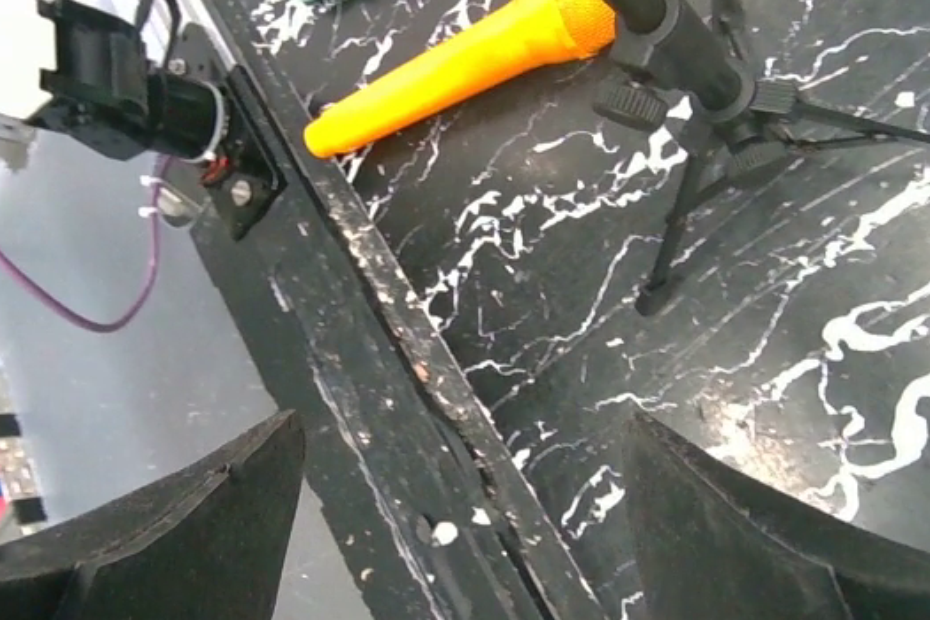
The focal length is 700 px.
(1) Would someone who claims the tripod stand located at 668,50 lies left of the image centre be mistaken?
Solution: Yes.
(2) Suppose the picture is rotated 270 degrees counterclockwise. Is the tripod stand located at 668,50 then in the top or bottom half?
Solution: Bottom.
